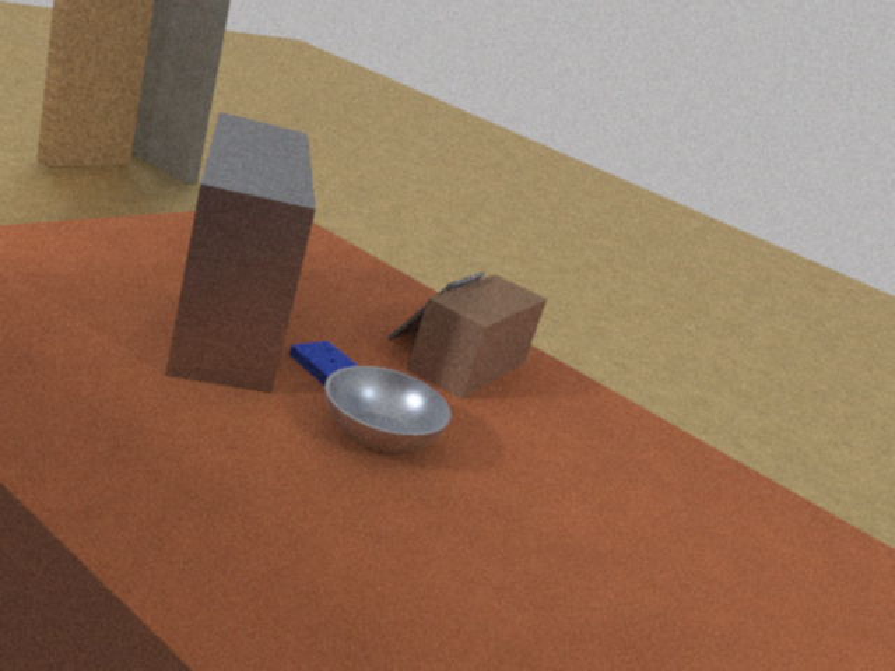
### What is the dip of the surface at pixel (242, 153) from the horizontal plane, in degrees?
0°

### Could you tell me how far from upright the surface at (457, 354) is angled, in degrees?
0°

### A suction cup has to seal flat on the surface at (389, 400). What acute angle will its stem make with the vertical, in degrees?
48°

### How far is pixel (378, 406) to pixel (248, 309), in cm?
13.3 cm

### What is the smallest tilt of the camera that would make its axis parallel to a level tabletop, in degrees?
23°

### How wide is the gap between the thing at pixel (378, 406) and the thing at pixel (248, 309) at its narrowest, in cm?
4.2 cm

